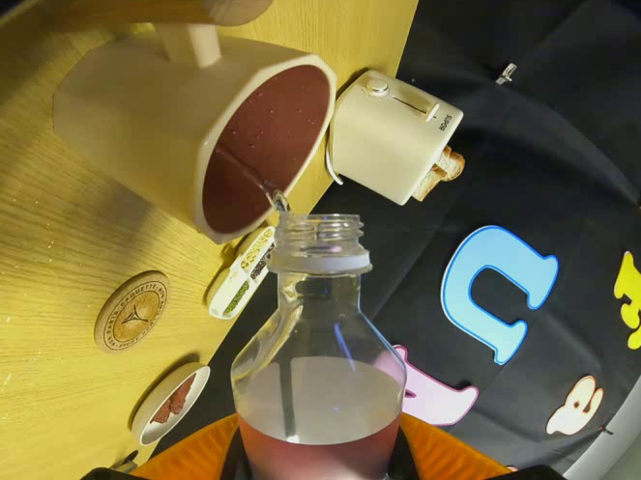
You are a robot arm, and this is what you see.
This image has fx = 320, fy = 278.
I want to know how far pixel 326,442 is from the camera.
I'd estimate 7.7 cm.
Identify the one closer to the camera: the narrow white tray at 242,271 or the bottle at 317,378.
The bottle is closer to the camera.
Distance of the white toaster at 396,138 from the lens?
Close to 38.9 cm.
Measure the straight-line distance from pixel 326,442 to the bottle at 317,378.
Around 2.5 cm.
